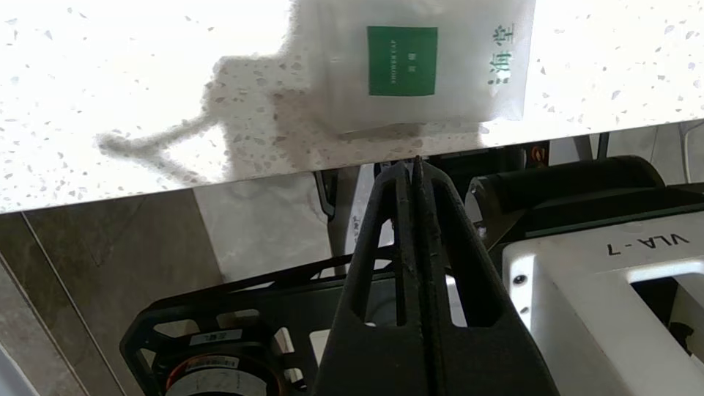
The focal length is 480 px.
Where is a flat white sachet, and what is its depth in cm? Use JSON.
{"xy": [420, 53], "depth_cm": 19.3}
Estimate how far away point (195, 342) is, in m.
0.374
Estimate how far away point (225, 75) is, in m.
0.211
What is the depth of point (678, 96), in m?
0.233
